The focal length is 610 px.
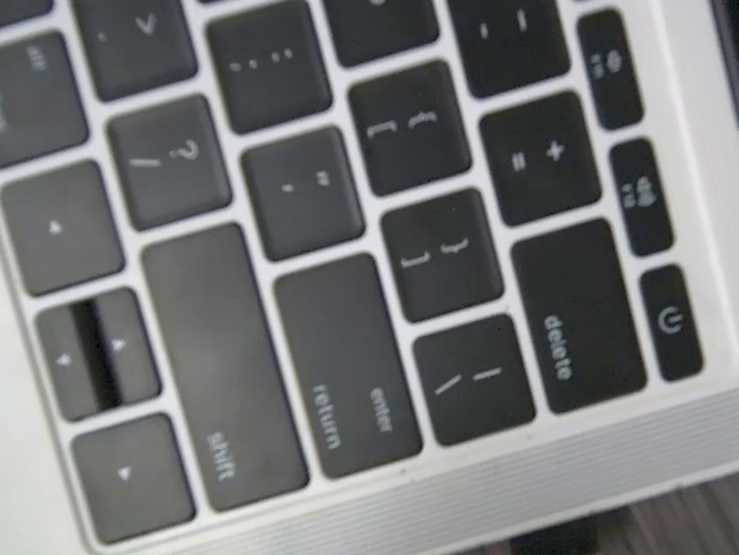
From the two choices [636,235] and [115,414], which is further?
[115,414]

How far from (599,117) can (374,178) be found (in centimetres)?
3.7

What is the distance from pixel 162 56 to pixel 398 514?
0.077 m

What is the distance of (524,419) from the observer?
95 mm

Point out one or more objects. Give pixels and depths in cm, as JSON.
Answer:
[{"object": "wireless mouse receiver", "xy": [559, 541], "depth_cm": 9.4}]

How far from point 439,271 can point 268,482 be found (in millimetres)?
43

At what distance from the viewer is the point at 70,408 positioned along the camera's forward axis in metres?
0.112

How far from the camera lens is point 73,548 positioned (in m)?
0.112

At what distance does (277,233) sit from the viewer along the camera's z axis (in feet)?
0.342

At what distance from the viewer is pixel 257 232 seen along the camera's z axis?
105mm

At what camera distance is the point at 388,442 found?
10.1 centimetres

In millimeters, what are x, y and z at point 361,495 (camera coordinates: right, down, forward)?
(-1, 34, 101)

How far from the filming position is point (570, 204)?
3.66 inches

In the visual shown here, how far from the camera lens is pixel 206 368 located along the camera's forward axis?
10.7 cm

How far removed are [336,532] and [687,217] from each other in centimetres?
7.5

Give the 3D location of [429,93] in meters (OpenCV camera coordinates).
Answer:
(0.010, -0.027, 0.098)
